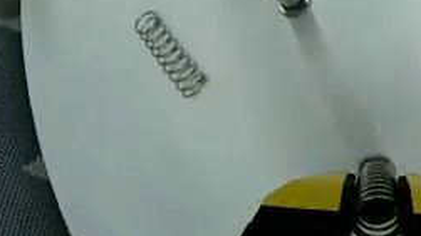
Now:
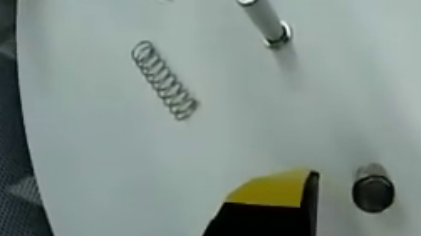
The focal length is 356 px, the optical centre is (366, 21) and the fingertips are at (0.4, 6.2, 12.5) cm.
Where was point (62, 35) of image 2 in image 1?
[67, 10]
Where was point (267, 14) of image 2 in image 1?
out of view
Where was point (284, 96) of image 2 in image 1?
[301, 68]
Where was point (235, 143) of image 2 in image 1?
[249, 121]
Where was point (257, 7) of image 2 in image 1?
out of view
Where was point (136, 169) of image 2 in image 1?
[143, 151]
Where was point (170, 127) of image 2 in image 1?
[177, 106]
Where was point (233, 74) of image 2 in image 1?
[246, 45]
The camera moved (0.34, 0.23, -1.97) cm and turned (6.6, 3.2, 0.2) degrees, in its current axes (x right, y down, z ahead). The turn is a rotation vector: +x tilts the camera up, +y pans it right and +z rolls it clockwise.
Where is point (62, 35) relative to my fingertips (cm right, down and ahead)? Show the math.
Same point in image 1: (67, 10)
Lens distortion: too large to triangulate
Depth by eye ≈ 19.2 cm
Right of the camera ≈ -22.6 cm
Down from the camera ≈ 1.1 cm
From the fingertips = (right, down, depth) - fingertips = (-22.6, 1.1, 19.2) - (0.4, 6.2, 12.5) = (-23.0, -5.1, 6.7) cm
Between the fingers? no
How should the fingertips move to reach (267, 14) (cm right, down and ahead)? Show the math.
Same point in image 1: out of view, so can't triangulate
Depth by eye ≈ 15.7 cm
Right of the camera = (x - centre x) × depth / focal length = (267 - 366) × 15.7 / 356 = -4.4 cm
Down from the camera = (y - centre y) × depth / focal length = (14 - 21) × 15.7 / 356 = -0.3 cm
From the fingertips = (right, down, depth) - fingertips = (-4.4, -0.3, 15.7) - (0.4, 6.2, 12.5) = (-4.8, -6.5, 3.2) cm
Between the fingers? no
